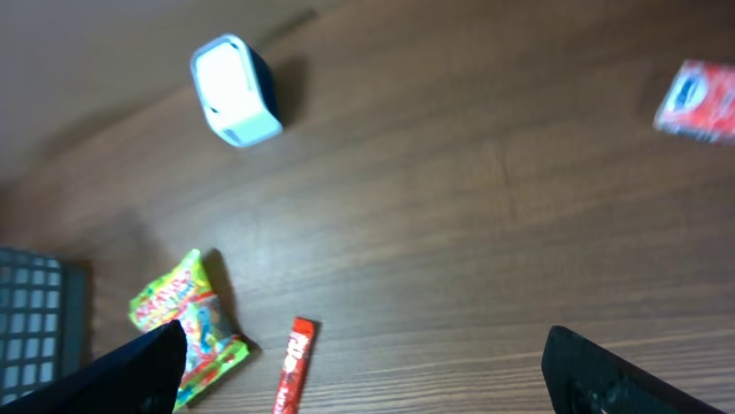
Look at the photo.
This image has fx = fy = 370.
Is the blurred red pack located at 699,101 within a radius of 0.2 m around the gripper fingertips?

no

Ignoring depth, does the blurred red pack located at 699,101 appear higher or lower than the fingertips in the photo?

higher

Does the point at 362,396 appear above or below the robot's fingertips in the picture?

below

